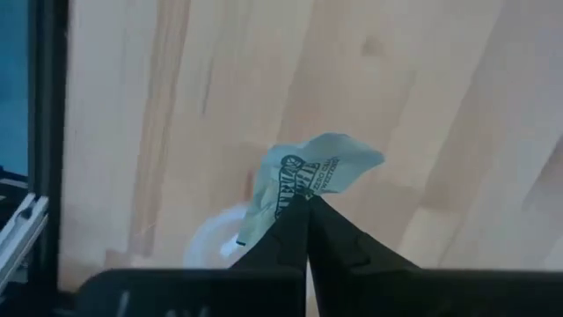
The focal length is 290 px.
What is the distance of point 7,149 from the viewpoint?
0.249 metres

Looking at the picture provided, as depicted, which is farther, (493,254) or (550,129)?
(493,254)

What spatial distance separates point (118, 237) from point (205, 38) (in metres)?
0.204

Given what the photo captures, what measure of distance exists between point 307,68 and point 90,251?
0.272m

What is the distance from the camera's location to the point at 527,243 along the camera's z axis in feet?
0.879

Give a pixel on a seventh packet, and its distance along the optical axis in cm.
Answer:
[303, 180], 10.9 cm

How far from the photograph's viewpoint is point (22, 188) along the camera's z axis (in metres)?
0.254

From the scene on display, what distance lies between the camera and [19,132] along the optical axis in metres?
0.243

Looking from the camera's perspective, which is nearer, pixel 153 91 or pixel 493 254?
pixel 153 91

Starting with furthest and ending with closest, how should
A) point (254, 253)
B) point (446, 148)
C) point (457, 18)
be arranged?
point (446, 148) → point (457, 18) → point (254, 253)

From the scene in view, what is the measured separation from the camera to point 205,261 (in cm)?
28.1

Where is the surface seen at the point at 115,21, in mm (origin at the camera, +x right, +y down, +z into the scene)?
(-130, -108, 222)

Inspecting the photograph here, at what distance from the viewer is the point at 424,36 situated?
219 millimetres

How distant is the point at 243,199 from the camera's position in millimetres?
261

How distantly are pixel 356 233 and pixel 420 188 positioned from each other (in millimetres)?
214

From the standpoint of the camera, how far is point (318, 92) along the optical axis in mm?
233

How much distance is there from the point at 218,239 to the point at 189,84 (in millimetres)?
144

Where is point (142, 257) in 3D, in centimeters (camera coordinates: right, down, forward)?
(-13.9, 9.8, 28.1)
